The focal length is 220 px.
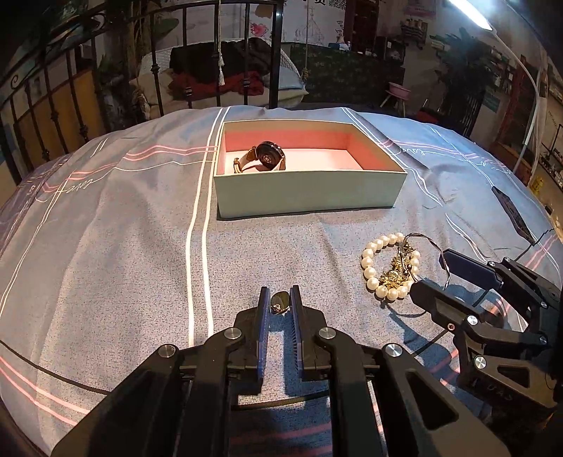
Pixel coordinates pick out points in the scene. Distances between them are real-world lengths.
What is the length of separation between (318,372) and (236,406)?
6.4 centimetres

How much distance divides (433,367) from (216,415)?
141mm

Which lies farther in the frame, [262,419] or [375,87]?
[375,87]

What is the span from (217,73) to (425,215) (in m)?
0.790

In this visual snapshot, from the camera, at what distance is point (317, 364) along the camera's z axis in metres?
0.065

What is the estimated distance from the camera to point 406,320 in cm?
13.4

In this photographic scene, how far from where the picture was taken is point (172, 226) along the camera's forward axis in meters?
0.182

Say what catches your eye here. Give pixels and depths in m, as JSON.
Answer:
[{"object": "watch", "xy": [269, 156], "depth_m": 0.246}, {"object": "grey-blue bedspread", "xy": [140, 246], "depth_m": 0.165}, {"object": "pale green box", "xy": [306, 191], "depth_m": 0.196}]

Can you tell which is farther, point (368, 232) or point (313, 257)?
point (368, 232)

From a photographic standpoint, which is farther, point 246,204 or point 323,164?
point 323,164

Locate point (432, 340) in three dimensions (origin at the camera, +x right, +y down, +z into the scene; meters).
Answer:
(0.111, 0.076, 0.117)

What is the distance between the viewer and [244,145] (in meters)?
0.293

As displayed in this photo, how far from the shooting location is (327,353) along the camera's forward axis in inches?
2.79

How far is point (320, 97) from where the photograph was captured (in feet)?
6.870

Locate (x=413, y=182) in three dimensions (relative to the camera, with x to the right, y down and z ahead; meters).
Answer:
(0.191, -0.078, 0.264)

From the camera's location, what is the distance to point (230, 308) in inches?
5.44

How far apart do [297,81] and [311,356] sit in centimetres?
160.0

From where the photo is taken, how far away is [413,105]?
7.301ft
